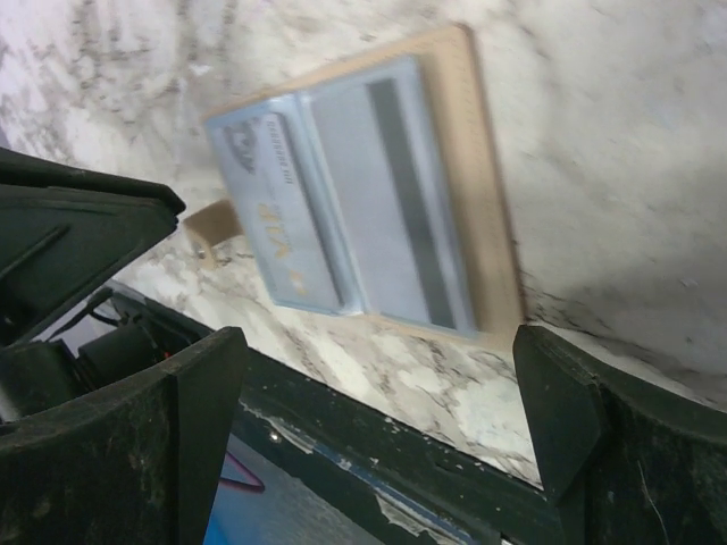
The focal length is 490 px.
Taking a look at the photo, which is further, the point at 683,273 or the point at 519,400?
the point at 519,400

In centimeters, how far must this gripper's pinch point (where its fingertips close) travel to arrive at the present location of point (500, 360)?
5.5

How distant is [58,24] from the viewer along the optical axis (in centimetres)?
33.3

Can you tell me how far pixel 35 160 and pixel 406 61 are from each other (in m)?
0.150

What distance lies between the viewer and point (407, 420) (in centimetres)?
24.2

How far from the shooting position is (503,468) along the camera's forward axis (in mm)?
204

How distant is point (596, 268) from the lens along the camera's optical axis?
5.25 inches

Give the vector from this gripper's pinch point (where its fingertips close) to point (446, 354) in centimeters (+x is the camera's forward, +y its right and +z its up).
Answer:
(4.9, 2.9, -1.4)

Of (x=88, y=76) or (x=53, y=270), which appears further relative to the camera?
(x=88, y=76)

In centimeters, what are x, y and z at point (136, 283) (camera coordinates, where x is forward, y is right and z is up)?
(48.4, -21.4, -1.0)

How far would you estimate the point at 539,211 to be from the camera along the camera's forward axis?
0.139 m

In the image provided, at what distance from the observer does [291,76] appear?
0.191 meters

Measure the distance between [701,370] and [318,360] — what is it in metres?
0.198

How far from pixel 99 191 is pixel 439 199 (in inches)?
5.19

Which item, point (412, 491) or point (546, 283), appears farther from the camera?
point (412, 491)

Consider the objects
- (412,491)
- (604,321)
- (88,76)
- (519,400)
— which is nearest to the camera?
(604,321)

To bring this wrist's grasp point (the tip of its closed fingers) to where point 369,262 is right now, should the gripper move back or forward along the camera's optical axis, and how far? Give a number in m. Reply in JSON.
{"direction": "forward", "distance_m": 0.050}

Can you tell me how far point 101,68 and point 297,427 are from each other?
10.46 inches

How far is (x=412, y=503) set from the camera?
0.278 m

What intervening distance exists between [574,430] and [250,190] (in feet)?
0.565

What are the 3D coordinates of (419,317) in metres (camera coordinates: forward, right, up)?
(0.187, 0.022, -0.017)

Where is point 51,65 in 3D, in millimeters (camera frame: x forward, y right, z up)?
(377, -227, 152)

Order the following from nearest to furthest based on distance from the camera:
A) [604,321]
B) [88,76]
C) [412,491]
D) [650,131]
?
[650,131] < [604,321] < [412,491] < [88,76]

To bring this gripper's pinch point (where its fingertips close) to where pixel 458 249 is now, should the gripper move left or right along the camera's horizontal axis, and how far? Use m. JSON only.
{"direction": "right", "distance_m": 0.027}

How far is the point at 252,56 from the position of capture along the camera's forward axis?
0.664 ft

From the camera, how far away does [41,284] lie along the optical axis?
0.645 feet

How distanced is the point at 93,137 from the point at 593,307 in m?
0.378
